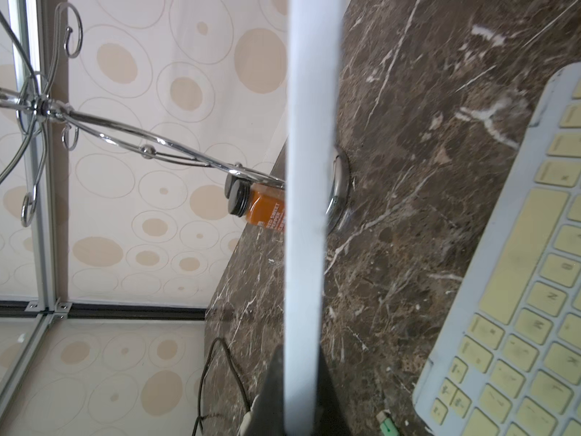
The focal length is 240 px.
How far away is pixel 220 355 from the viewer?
0.62 meters

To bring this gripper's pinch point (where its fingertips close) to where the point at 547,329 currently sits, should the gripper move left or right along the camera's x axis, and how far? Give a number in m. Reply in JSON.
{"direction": "right", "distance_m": 0.142}

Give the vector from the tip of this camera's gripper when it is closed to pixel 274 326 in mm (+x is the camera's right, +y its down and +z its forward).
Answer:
(-29, 120, 317)

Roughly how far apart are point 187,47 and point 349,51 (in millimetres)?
287

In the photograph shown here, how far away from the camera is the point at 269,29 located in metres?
0.45

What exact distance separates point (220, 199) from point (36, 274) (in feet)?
1.53

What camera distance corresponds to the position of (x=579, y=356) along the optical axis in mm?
122

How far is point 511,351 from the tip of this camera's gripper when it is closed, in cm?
14.3

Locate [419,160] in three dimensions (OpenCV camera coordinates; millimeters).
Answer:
(124, -51, 229)

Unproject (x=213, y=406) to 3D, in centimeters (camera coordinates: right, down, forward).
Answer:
(-18.6, 42.4, 59.7)

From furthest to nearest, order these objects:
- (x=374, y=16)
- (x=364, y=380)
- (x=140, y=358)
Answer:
(x=140, y=358), (x=374, y=16), (x=364, y=380)

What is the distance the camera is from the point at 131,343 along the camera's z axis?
29.52 inches

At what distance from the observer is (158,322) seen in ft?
2.72

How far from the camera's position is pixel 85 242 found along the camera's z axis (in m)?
0.62

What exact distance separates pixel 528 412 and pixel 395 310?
0.10 metres

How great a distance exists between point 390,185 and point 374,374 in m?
0.17

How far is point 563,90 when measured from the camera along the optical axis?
0.15 m

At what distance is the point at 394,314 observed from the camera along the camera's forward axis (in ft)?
0.72

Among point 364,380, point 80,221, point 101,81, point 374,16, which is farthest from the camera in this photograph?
point 80,221

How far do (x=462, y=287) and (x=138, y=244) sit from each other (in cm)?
72.9

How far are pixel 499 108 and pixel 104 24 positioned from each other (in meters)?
0.55

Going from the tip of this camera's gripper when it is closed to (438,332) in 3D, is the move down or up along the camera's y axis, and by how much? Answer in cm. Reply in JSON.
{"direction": "down", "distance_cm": 3.3}

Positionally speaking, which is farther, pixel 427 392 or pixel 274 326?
pixel 274 326

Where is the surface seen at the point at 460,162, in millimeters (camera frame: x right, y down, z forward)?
(139, -42, 195)

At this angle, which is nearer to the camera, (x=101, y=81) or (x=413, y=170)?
(x=413, y=170)

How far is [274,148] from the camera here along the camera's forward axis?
58.1 cm

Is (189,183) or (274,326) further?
(189,183)
